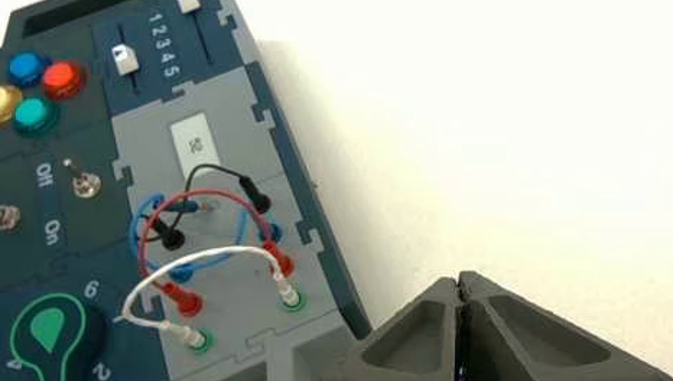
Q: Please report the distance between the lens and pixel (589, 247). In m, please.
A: about 0.417 m
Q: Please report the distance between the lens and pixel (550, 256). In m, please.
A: about 0.421 m
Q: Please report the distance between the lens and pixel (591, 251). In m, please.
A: about 0.416 m
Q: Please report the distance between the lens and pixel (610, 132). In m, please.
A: about 0.458 m
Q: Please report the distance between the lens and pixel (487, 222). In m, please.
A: about 0.444 m
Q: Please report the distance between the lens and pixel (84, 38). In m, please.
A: about 0.493 m
